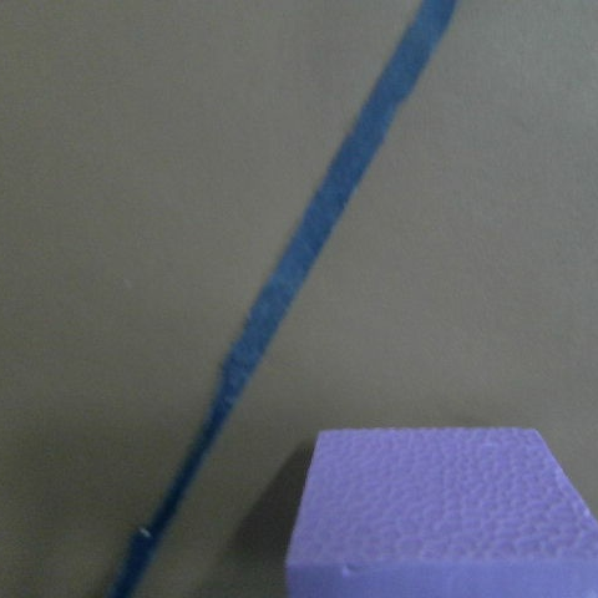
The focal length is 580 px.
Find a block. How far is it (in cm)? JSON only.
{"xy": [420, 511], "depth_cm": 11.6}
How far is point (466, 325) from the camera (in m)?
0.173
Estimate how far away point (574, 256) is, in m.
0.170
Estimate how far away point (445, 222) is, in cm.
16.9
